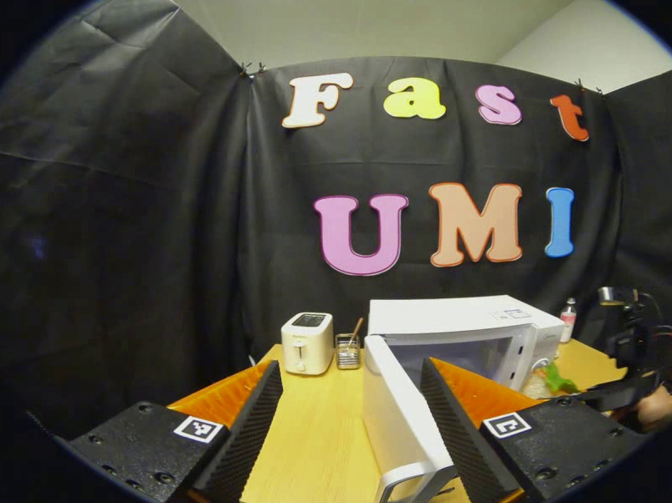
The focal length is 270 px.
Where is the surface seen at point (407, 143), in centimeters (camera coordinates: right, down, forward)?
(24.4, -42.7, 83.5)

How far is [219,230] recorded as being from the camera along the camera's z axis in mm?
830

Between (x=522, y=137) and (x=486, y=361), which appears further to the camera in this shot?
(x=522, y=137)

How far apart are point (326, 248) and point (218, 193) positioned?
42.6 cm

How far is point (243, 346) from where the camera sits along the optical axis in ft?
3.007

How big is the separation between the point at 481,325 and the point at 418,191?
0.553m

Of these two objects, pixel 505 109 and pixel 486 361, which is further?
pixel 505 109

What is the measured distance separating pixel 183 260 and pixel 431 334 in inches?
25.20

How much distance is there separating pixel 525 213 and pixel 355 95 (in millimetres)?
808

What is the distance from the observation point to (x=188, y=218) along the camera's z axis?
67.2 cm

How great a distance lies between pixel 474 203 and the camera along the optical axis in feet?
2.638

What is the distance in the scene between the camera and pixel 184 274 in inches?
25.51

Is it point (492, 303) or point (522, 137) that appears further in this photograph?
point (522, 137)

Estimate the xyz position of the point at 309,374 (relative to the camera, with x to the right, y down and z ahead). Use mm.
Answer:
(-78, 391, 672)

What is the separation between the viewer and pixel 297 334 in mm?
658

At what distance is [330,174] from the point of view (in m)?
0.881

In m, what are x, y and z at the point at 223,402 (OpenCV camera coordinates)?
(-0.052, 0.077, 0.095)

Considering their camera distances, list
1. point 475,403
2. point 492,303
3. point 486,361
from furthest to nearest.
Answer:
point 492,303 > point 486,361 > point 475,403

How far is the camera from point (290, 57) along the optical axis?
950mm

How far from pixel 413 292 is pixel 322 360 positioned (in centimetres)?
38.9

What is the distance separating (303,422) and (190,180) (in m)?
0.761

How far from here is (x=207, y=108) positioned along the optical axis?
2.271ft

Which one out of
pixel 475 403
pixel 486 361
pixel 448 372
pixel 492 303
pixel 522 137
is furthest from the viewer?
pixel 522 137
